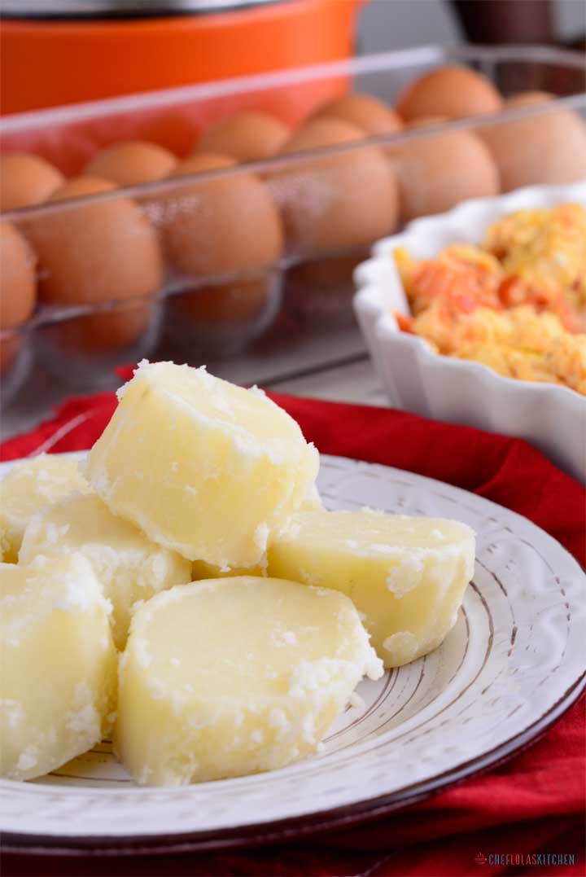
Of the pair the brown egg at (221,247) and pixel (550,405), the one farther out is the brown egg at (221,247).
Of the pair pixel (107,7) and pixel (288,210), the one farther out is pixel (107,7).
Of the pair pixel (87,32) and the peeled potato at (234,679), the one farther out is pixel (87,32).
